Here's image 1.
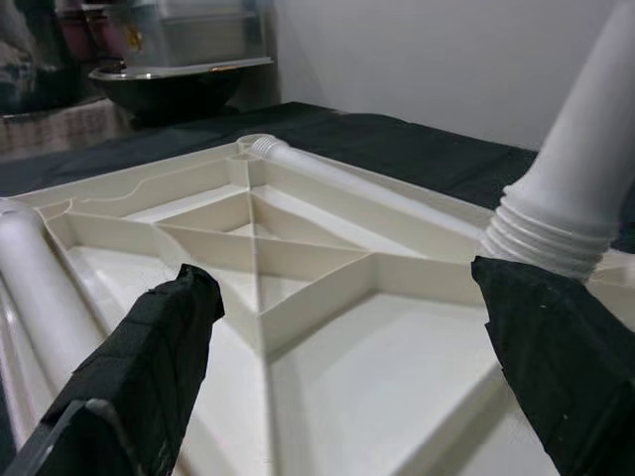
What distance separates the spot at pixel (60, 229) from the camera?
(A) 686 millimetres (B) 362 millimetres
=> B
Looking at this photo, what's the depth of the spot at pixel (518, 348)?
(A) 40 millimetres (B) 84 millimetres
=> B
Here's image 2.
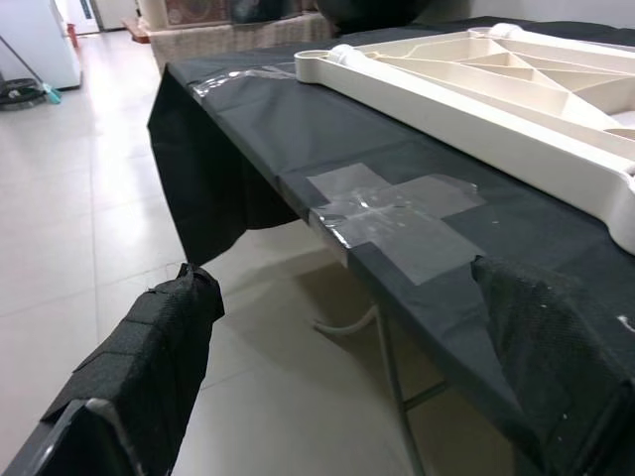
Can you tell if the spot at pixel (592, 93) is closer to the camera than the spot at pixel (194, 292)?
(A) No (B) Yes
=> A
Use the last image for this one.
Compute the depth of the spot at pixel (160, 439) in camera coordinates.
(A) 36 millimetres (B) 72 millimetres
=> B
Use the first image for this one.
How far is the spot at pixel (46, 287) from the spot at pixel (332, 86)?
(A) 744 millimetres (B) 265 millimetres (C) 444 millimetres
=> A
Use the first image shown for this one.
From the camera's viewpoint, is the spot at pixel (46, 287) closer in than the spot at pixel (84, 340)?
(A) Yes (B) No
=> B
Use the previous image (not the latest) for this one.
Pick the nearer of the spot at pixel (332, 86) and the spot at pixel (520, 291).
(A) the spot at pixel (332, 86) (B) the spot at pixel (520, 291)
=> B
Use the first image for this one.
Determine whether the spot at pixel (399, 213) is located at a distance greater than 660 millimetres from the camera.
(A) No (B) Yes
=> A
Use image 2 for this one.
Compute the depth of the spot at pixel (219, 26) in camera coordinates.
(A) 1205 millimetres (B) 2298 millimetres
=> A
